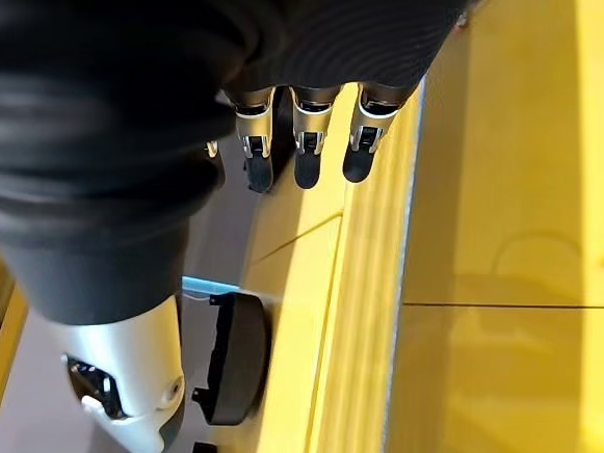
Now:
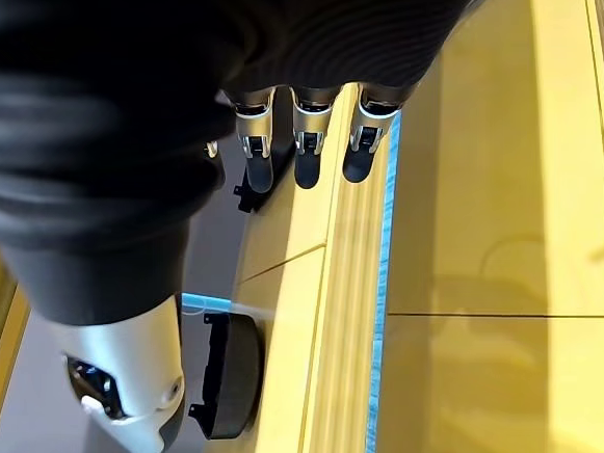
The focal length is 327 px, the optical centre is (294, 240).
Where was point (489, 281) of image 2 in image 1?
[515, 270]
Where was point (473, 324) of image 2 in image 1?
[496, 316]
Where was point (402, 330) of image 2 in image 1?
[417, 321]
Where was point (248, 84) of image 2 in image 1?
on the gripper
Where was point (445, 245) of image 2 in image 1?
[467, 233]
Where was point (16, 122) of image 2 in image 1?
on the gripper
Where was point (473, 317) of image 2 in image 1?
[496, 309]
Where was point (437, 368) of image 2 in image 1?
[453, 361]
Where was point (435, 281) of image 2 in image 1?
[454, 270]
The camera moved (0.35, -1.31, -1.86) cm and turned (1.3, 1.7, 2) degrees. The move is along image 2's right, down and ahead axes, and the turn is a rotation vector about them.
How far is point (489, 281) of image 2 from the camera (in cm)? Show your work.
In image 1: (515, 270)
Lens distortion: small
Corrected for the turn = (515, 270) rotated by (-1.3, -1.7, -2) degrees = (503, 269)
Disparity in x = 503 - 489 = 14 px
Pixels from centre = 503 - 294 = 209 px
Depth = (focal length * move right - pixels from centre * move ahead) / disparity = (327 * 0.35 - 209 * (-1.86)) / 14 = (114.45 - (-388.74)) / 14 = 503.19 / 14 = 35.9 cm
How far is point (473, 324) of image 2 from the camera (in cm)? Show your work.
In image 1: (496, 316)
Lens distortion: small
Corrected for the turn = (496, 316) rotated by (-1.3, -1.7, -2) degrees = (486, 316)
Disparity in x = 486 - 473 = 13 px
Pixels from centre = 486 - 294 = 192 px
Depth = (focal length * move right - pixels from centre * move ahead) / disparity = (327 * 0.35 - 192 * (-1.86)) / 13 = (114.45 - (-357.12)) / 13 = 471.57 / 13 = 36.3 cm
